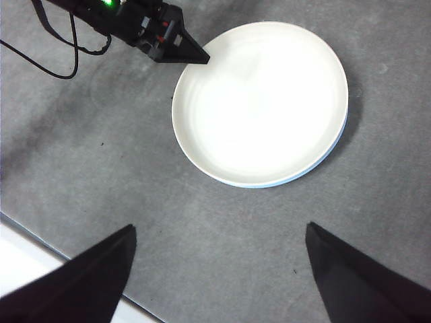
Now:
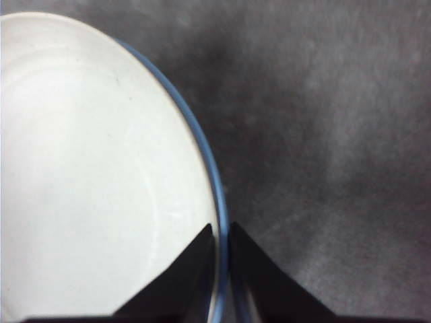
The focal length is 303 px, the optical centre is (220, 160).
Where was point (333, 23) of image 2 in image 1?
[274, 15]
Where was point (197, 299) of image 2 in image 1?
on the gripper
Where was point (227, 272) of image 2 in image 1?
on the gripper
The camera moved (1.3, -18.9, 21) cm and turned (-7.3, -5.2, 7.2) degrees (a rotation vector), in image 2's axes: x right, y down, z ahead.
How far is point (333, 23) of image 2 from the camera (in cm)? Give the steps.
Same point in image 1: (274, 15)
Lens distortion: small
Without the rotation = (274, 15) rotated by (7.3, 5.2, -7.2) degrees = (285, -47)
Shift in y = -47 − 23 = -70 px
Pixels from centre = -47 − 160 = -207 px
Depth = (focal length × move down − pixels from centre × move ahead) ÷ shift = (303 × (-18.9) − (-207) × 21) ÷ (-70) = (-5726.7 − (-4347)) ÷ (-70) = -1379.7 ÷ (-70) = 19.7 cm
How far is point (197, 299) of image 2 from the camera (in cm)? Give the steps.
Same point in image 1: it moves with the camera, so can't triangulate
Estimated depth ≈ 8.2 cm
